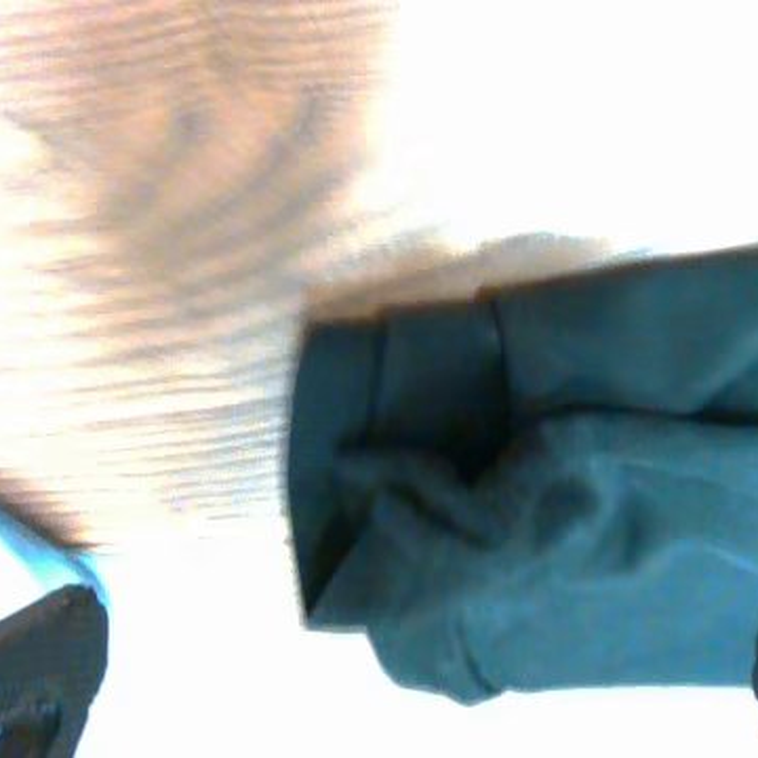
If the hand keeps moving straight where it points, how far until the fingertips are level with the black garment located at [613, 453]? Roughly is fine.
4 in
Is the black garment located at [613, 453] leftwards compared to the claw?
no
